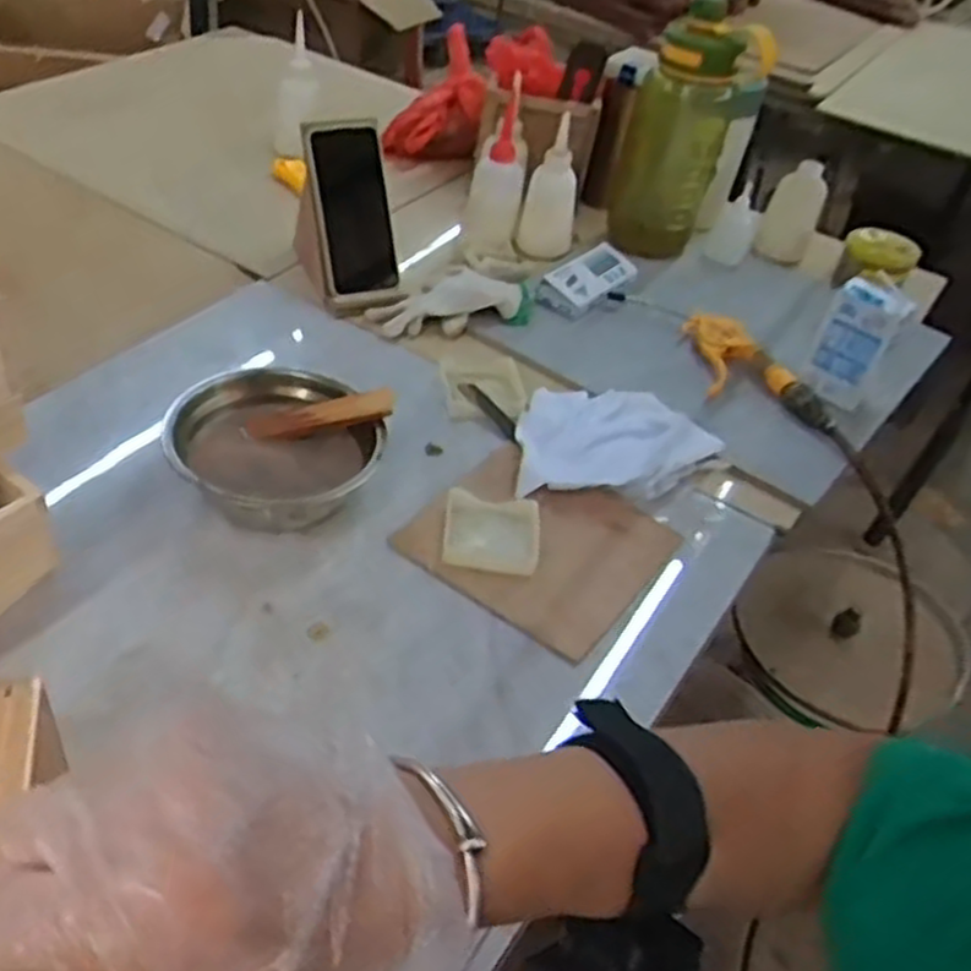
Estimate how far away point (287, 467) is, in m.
0.71
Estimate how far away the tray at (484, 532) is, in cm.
73.5
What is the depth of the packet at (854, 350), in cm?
88.8
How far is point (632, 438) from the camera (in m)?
0.81
